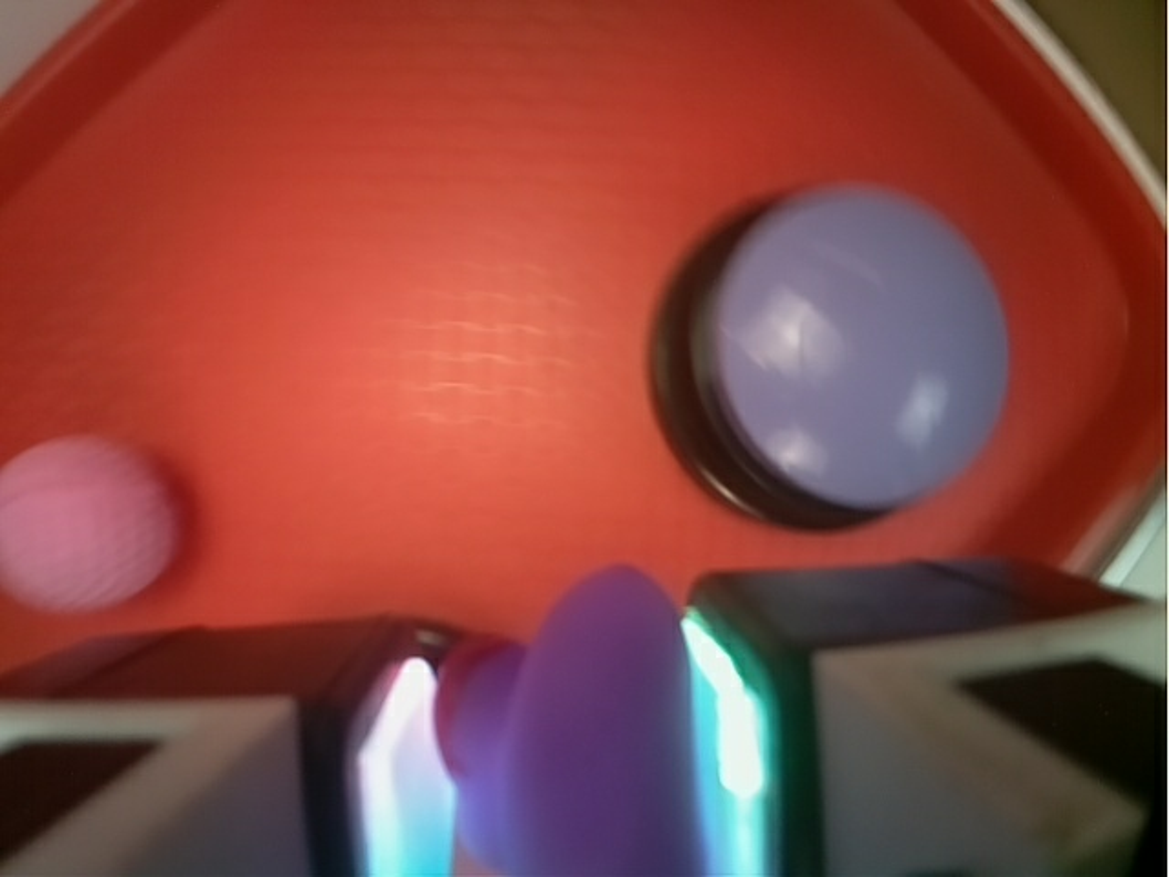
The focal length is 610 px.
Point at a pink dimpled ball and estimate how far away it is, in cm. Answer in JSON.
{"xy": [86, 507], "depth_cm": 12.9}
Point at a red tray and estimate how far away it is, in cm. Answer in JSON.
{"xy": [342, 254], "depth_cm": 16.5}
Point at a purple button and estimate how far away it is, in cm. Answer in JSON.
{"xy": [853, 327], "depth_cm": 13.2}
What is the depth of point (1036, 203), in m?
0.175
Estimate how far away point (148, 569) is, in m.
0.141
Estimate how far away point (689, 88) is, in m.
0.171
